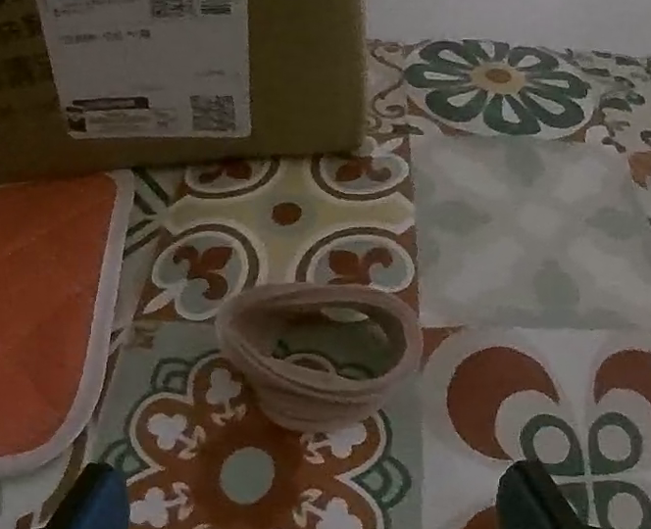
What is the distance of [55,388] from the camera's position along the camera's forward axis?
0.557 feet

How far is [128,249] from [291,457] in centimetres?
10.4

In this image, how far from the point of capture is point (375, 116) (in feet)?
0.857

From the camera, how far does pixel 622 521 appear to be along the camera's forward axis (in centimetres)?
13.5

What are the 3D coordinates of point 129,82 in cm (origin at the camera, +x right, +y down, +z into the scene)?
(-7.2, -6.8, 20.9)

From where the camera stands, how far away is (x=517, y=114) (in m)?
0.259

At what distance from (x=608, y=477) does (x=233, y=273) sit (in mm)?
134

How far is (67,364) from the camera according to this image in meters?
0.175

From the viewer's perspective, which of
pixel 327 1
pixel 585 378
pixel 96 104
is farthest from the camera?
pixel 96 104

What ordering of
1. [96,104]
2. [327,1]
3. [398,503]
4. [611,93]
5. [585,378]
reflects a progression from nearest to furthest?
[398,503]
[585,378]
[327,1]
[96,104]
[611,93]

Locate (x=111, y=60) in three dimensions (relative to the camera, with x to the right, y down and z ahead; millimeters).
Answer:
(-77, -75, 201)

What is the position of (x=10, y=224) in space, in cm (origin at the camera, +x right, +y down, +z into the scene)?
(-12.6, -1.8, 21.9)

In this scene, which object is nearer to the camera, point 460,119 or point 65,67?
point 65,67

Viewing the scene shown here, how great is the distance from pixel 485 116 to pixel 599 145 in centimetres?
5.2

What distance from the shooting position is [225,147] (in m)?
0.233

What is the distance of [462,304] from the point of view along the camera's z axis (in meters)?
0.188

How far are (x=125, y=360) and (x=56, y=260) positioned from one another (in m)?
0.052

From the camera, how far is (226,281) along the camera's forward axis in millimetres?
199

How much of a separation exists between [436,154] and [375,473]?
0.137m

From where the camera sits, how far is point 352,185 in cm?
22.9

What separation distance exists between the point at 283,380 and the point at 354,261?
62 millimetres

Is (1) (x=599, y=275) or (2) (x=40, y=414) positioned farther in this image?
(1) (x=599, y=275)

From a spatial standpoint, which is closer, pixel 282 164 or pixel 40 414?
pixel 40 414
